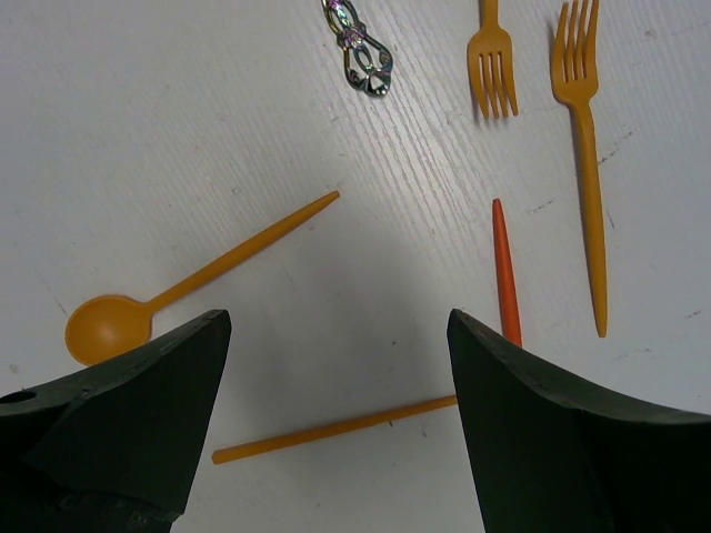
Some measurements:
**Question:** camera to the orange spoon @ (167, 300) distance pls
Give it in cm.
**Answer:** Close to 25.4 centimetres.

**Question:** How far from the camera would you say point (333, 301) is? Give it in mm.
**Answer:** It's roughly 253 millimetres from the lens.

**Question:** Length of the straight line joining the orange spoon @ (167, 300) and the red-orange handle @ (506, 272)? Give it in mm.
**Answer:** approx 196 millimetres

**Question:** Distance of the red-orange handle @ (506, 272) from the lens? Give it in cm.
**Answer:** I'd say 24.4 centimetres.

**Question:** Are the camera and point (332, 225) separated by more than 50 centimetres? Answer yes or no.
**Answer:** No.

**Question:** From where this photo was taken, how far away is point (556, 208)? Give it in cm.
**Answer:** 23.9 centimetres from the camera.

